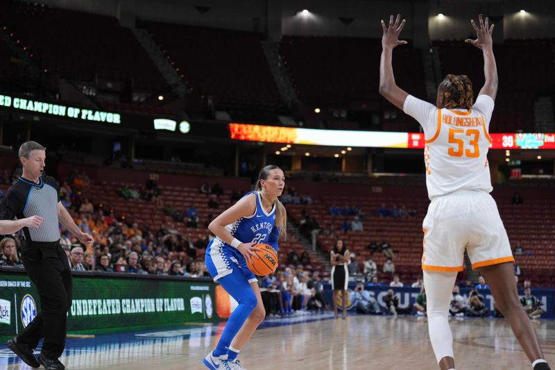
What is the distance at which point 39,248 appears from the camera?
20.4 feet

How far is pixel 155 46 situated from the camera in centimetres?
3878

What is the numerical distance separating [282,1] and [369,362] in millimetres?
37246

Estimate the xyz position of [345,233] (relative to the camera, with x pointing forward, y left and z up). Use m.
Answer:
(32.69, -3.23, -2.29)

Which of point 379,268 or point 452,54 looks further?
point 452,54

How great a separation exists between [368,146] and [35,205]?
1182 inches

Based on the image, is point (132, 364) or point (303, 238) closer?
point (132, 364)

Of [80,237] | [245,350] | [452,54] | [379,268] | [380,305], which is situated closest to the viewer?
[80,237]

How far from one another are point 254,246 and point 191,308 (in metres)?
8.08

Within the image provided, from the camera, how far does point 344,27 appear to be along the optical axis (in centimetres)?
4288

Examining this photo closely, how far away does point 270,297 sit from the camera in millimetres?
17859

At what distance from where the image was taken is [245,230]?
630 centimetres

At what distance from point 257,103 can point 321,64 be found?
231 inches

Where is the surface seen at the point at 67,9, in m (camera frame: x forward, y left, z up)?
(37.84, 11.48, 9.60)

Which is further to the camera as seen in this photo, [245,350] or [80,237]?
[245,350]

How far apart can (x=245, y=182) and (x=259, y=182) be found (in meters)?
29.4

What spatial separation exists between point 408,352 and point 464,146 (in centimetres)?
523

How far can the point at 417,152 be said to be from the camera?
39.2m

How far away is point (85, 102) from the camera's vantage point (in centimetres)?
3216

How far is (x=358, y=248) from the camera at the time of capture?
31.4m

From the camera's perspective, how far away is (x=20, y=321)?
28.6 ft

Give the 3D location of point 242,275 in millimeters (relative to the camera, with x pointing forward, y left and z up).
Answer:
(6320, 320, -824)

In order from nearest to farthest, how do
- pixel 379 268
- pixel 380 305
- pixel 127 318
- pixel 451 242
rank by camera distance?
1. pixel 451 242
2. pixel 127 318
3. pixel 380 305
4. pixel 379 268
